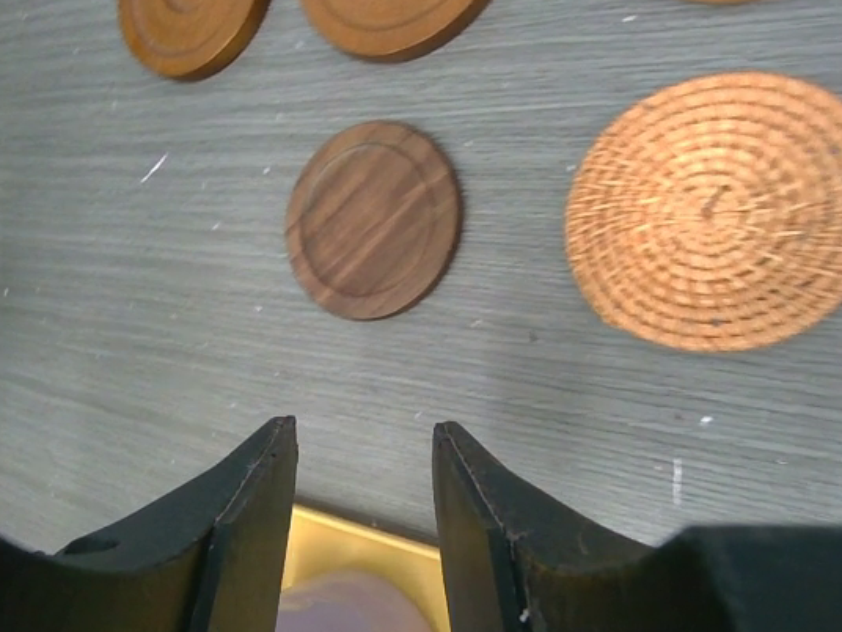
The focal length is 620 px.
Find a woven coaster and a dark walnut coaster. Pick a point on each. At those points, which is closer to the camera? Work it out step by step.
Woven coaster: at (723, 217), depth ≈ 21.2 cm
Dark walnut coaster: at (374, 220), depth ≈ 27.8 cm
Compare the depths: 21.2 < 27.8
Answer: woven coaster
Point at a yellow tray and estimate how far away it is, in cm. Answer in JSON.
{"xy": [325, 543], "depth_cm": 29.3}
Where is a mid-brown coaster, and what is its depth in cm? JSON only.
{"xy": [377, 16], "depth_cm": 27.3}
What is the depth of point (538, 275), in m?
0.248
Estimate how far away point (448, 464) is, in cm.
11.4
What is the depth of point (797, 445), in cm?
20.6
